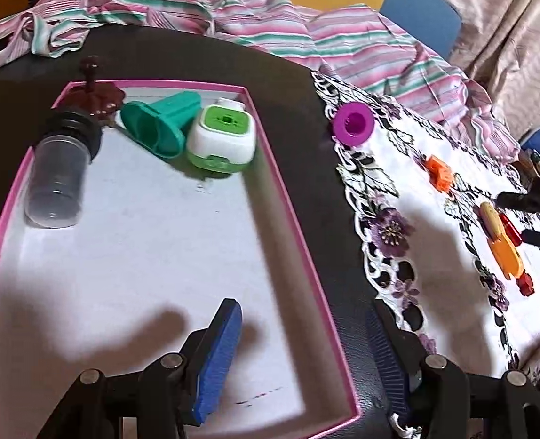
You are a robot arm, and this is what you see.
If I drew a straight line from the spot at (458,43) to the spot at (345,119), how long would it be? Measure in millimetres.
~1216 mm
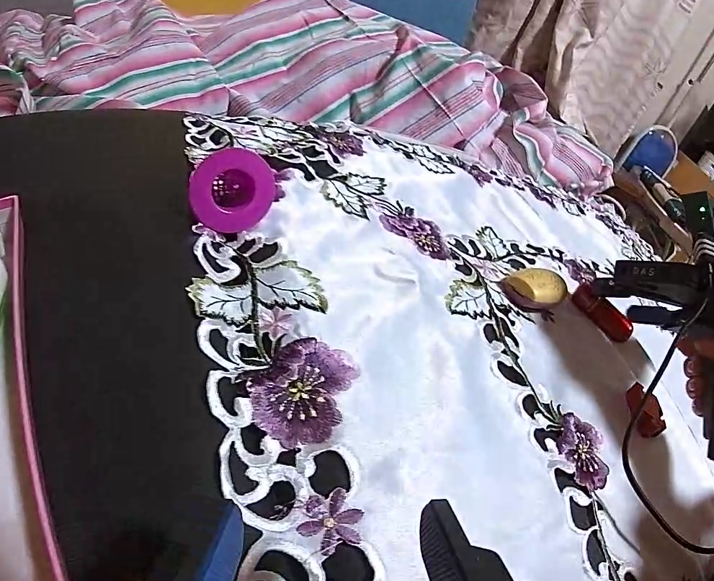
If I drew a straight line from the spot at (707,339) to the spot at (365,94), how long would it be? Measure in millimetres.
~586 mm
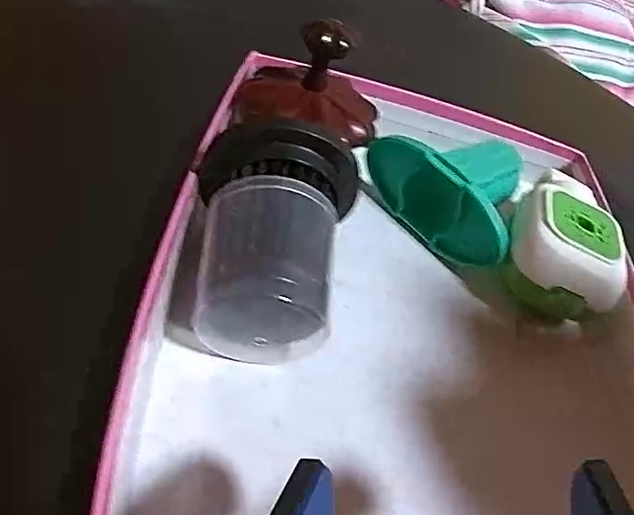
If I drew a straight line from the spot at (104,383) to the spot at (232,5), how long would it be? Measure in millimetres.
~280 mm
